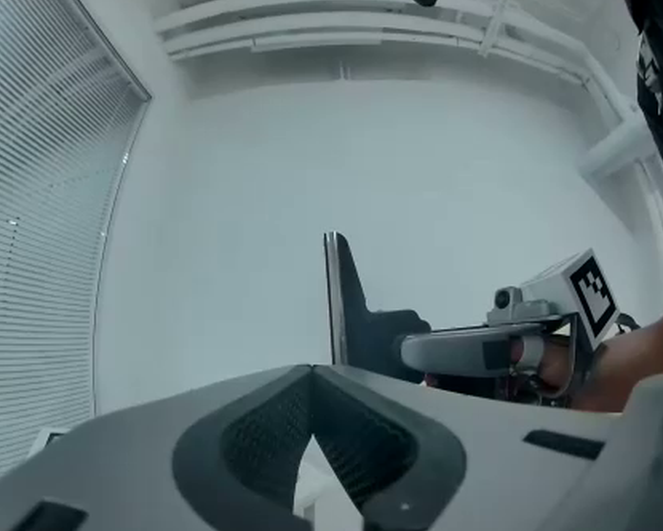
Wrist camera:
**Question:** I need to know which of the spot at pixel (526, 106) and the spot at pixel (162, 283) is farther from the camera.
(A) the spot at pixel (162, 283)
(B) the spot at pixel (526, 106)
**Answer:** B

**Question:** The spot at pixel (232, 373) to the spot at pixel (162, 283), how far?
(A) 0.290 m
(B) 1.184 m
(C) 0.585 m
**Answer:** C

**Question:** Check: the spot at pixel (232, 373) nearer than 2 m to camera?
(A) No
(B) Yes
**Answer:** B

